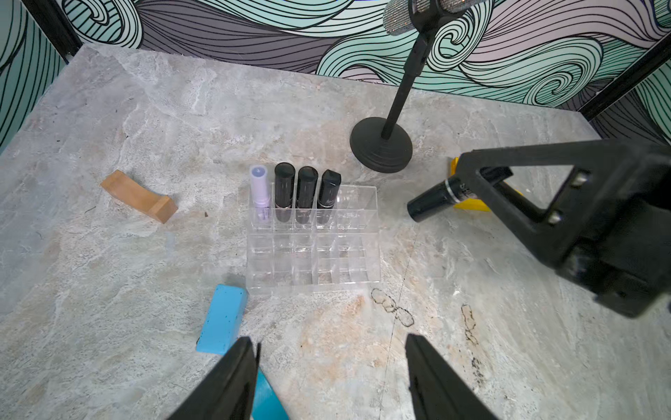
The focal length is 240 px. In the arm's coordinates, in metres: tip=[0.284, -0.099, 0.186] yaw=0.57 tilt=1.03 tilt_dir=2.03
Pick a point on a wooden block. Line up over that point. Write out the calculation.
Wooden block: pixel (157, 206)
Where the gripper would land: (299, 361)
Gap right in the picture ≈ -0.176 m
Gap up in the picture ≈ 0.144 m
Picture right, in the arm's axes = (cos(yaw), sin(yaw)) = (cos(0.57), sin(0.57)) = (0.842, 0.540)
Picture up, in the arm's axes = (-sin(yaw), cos(yaw)) = (-0.540, 0.842)
Move = gap right * picture right + gap up * picture up = -0.176 * (0.842, 0.540) + 0.144 * (-0.540, 0.842) = (-0.226, 0.026) m
Goal = tip + move = (0.284, -0.099) + (-0.226, 0.026) = (0.058, -0.073) m
Length of the move = sqrt((-0.226)^2 + 0.026^2) = 0.227 m
Already lined up (within 0.02 m)? 0.227 >= 0.02, so no
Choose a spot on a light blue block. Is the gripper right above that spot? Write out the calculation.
Light blue block: pixel (217, 338)
Where the gripper would land: (299, 361)
Gap right in the picture ≈ -0.079 m
Gap up in the picture ≈ 0.016 m
Picture right, in the arm's axes = (cos(yaw), sin(yaw)) = (cos(0.57), sin(0.57)) = (0.842, 0.540)
Picture up, in the arm's axes = (-sin(yaw), cos(yaw)) = (-0.540, 0.842)
Move = gap right * picture right + gap up * picture up = -0.079 * (0.842, 0.540) + 0.016 * (-0.540, 0.842) = (-0.075, -0.029) m
Goal = tip + move = (0.284, -0.099) + (-0.075, -0.029) = (0.209, -0.128) m
Length of the move = sqrt((-0.075)^2 + (-0.029)^2) = 0.080 m
Lined up (within 0.02 m)? 0.080 >= 0.02, so no
